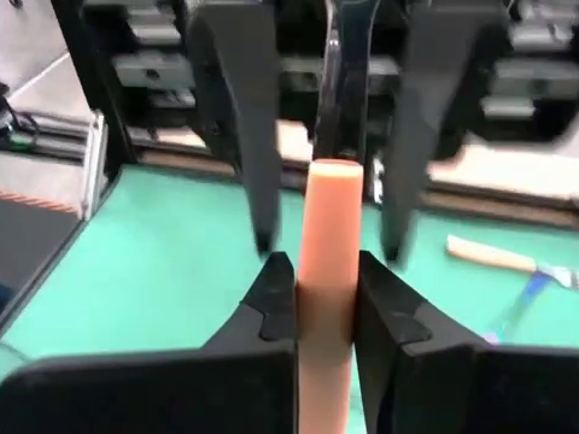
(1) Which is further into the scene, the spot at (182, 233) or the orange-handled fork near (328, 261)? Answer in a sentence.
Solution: For the spot at (182, 233) versus the orange-handled fork near (328, 261), the deeper object is the spot at (182, 233).
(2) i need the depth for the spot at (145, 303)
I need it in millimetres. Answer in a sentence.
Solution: The distance from the camera to the spot at (145, 303) is 471 mm.
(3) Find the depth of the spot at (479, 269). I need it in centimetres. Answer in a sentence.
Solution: The range from the camera to the spot at (479, 269) is 52 cm.
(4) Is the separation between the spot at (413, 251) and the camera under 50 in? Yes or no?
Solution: yes
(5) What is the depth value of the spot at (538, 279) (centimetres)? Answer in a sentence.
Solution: From where the picture was taken, the spot at (538, 279) is about 51 cm away.
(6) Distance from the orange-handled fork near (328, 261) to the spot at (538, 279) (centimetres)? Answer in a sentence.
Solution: The straight-line distance between the spot at (538, 279) and the orange-handled fork near (328, 261) is 52 cm.
